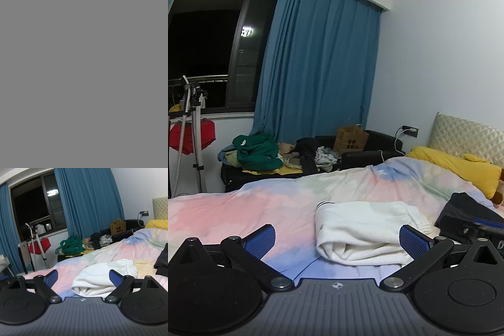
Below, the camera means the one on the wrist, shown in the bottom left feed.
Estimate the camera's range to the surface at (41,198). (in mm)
1814 mm
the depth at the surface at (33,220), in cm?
199.3 cm
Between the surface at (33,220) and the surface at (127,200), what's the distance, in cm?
215.4 cm
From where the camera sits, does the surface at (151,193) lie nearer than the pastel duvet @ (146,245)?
no
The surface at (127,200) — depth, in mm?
1650 mm
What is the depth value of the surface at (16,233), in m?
1.705 m
